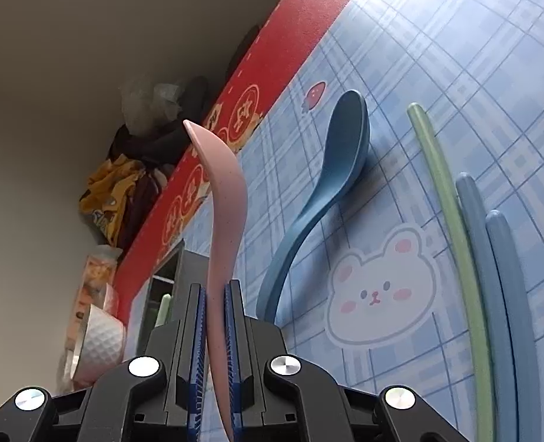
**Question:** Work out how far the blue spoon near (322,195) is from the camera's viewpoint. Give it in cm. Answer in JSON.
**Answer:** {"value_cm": 20.0}

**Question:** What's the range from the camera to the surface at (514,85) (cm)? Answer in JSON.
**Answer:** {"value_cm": 11.8}

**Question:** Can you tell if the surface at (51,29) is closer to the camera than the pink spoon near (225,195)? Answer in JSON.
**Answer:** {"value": false}

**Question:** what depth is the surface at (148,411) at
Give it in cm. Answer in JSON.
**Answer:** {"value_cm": 6.7}

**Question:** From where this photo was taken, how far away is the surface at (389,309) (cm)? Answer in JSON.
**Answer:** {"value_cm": 14.8}

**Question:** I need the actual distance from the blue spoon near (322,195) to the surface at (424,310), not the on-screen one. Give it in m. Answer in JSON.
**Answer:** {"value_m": 0.090}

